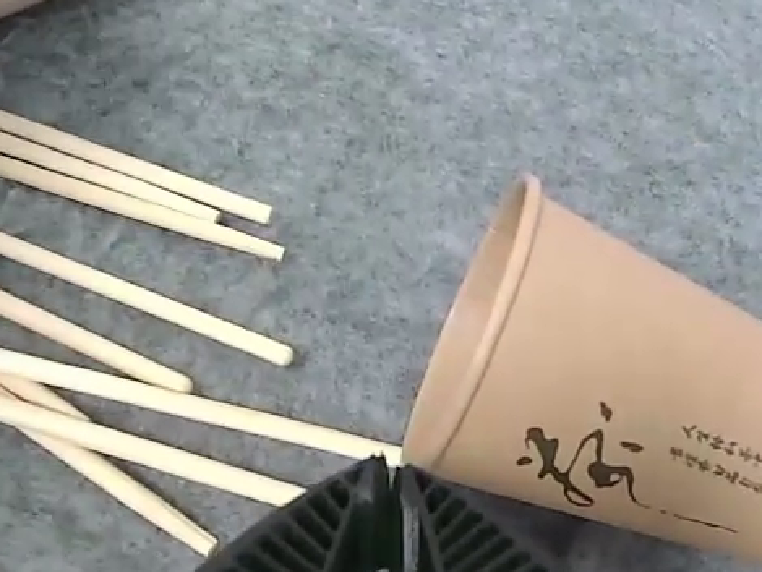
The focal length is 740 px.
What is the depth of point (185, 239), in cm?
17.5
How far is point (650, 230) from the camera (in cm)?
19.4
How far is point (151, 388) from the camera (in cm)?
15.7
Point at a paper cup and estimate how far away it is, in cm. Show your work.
Position in the image: (639, 397)
Edge pixels: (594, 518), (703, 287)
Apparent size = √((703 − 594)² + (518 − 287)²) = 255 px
Real size ≈ 4.8 cm
Depth = focal length × real size ÷ apparent size = 740 × 4.8 ÷ 255 = 13.9 cm
